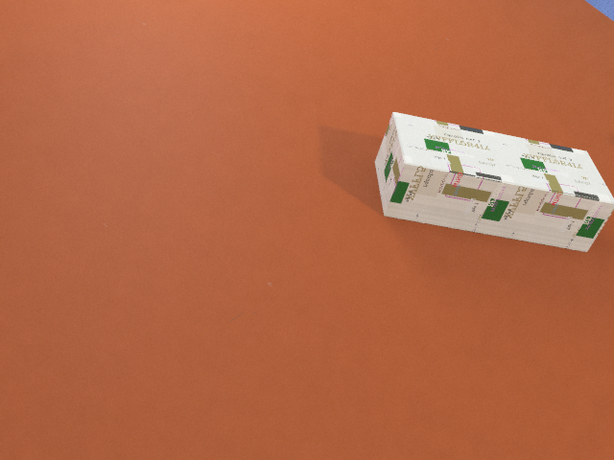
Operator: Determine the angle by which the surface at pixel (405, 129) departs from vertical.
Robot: ~90°
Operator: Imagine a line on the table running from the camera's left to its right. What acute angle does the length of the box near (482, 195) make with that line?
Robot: ~2°
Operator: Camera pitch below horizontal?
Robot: ~38°
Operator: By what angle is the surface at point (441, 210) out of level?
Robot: ~90°
